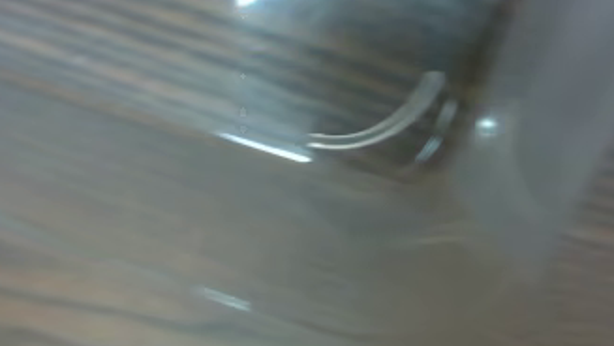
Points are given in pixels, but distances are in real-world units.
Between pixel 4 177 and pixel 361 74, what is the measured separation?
9.6cm

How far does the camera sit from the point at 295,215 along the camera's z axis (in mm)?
148

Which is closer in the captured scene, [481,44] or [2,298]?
[481,44]

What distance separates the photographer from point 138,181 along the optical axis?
0.15m

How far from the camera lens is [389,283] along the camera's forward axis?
14.9 centimetres

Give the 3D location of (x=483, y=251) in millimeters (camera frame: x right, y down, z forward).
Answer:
(40, 18, 145)

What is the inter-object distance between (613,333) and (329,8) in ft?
0.32

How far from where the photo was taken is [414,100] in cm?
14.0

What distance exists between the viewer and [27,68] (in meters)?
0.15

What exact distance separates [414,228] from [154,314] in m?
0.07

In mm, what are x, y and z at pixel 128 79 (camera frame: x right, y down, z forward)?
(-43, -22, 145)

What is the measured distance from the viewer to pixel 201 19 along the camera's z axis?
14.0cm

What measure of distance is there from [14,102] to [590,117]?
0.13 meters

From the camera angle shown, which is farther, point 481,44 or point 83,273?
point 83,273

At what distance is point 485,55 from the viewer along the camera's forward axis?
136 mm

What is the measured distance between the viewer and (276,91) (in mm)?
142

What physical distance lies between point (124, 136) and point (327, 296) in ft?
0.21

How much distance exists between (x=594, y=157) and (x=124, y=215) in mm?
109

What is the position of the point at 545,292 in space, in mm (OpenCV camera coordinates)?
(54, 28, 145)

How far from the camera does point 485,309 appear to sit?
148 mm
